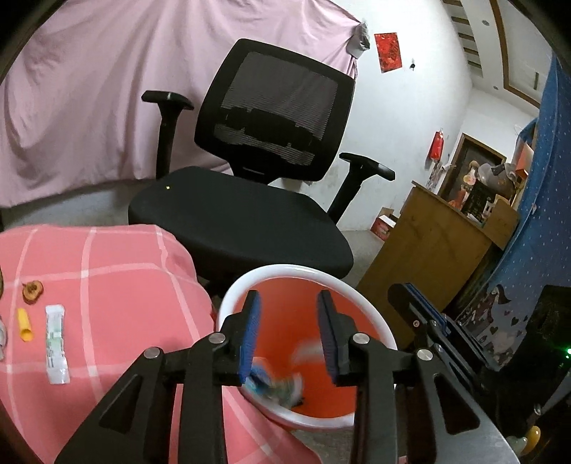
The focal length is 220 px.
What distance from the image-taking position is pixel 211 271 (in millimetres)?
362

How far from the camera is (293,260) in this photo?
15.57 inches

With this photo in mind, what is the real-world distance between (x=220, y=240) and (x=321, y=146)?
489mm

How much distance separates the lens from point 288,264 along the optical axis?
380 millimetres

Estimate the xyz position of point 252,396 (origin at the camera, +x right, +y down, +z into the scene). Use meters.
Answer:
(-0.034, 0.152, 0.174)

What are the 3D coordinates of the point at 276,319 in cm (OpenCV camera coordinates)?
(-2.0, 14.7, 39.3)

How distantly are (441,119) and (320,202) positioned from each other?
2.148 metres

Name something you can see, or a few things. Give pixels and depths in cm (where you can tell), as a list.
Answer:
- pink tabletop (125, 303): 15.6 cm
- white packet (56, 344)
- office chair (250, 221): 44.9 cm
- orange bin (340, 399)

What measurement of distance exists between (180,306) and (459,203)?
13.547 ft

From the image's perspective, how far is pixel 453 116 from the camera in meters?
2.061

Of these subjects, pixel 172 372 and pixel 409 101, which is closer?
pixel 172 372

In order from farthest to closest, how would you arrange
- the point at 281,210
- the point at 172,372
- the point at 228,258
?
the point at 281,210 → the point at 228,258 → the point at 172,372

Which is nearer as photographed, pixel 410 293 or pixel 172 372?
pixel 172 372

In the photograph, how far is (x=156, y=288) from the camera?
0.616ft

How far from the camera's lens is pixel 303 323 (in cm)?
40.9

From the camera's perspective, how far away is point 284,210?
21.58 inches

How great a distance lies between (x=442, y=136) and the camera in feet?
6.789

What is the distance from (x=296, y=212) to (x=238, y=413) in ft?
1.579
